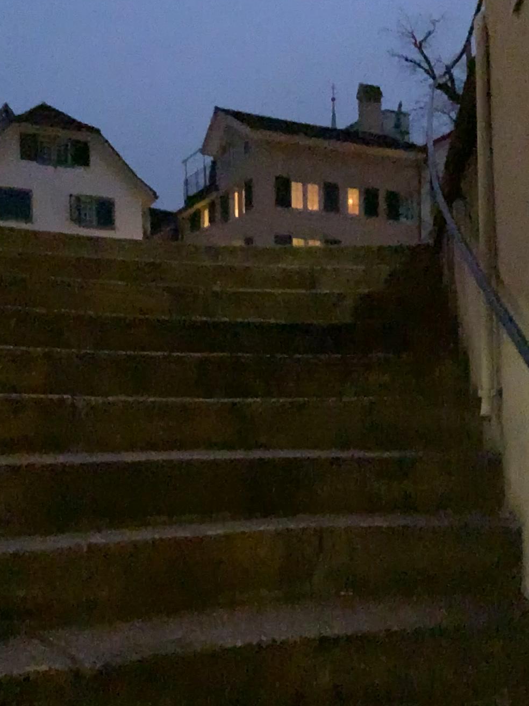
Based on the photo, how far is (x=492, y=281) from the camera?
2370 millimetres

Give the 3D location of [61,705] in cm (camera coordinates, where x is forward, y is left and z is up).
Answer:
(151, 37, -63)

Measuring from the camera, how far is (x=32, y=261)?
3.62 meters

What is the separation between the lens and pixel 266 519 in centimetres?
220

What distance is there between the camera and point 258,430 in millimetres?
2667

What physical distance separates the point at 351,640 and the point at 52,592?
0.66 meters

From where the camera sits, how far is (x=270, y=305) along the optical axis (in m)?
3.59

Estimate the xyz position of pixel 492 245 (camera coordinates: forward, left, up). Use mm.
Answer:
(2362, -623, 294)

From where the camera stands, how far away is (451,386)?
303 cm

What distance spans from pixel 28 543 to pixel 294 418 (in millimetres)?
1080

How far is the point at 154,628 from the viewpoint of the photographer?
5.65 ft

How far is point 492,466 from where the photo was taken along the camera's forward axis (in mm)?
2499

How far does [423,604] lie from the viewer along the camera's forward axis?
1939 millimetres

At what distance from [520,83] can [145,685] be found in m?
1.55

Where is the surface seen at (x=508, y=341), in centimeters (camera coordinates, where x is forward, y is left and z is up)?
(226, -64, 3)
